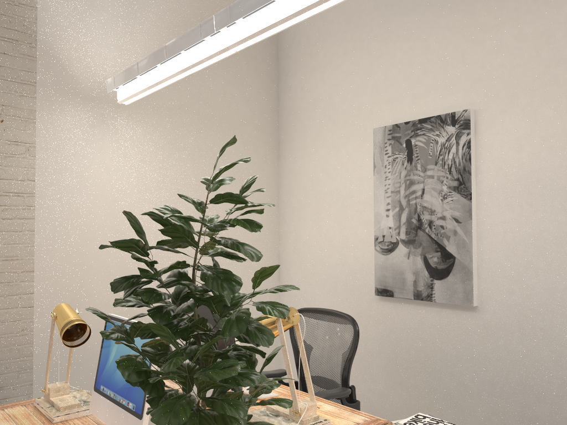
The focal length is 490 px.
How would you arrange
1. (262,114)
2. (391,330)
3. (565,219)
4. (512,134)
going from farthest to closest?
1. (262,114)
2. (391,330)
3. (512,134)
4. (565,219)

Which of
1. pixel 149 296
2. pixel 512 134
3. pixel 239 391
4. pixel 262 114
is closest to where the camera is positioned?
pixel 149 296

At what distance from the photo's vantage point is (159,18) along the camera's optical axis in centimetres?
360

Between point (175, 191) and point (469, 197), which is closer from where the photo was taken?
point (469, 197)

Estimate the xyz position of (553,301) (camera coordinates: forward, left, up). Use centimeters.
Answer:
(262, -144, -43)

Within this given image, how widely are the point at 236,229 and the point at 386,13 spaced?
1979mm

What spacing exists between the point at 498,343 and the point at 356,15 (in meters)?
2.51

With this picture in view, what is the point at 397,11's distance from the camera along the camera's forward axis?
11.2 ft

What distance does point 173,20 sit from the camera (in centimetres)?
367

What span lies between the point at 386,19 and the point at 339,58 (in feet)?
1.54

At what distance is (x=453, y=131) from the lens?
3023 millimetres

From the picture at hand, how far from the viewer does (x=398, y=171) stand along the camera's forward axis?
3.32 metres

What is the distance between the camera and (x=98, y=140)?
3.28 m

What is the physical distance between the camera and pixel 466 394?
2981mm

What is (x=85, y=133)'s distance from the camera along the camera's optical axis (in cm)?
322

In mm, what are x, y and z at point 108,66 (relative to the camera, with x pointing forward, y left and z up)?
(3336, 1187, 1043)

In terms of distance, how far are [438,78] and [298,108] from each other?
1.31 metres

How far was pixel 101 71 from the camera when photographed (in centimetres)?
330

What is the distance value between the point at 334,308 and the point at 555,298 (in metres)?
1.61

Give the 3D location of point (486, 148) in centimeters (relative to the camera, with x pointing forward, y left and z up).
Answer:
(291, -121, 43)

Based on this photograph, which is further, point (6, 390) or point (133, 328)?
point (6, 390)

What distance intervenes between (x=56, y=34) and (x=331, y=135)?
2.03 meters

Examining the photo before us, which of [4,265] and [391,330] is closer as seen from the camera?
[4,265]
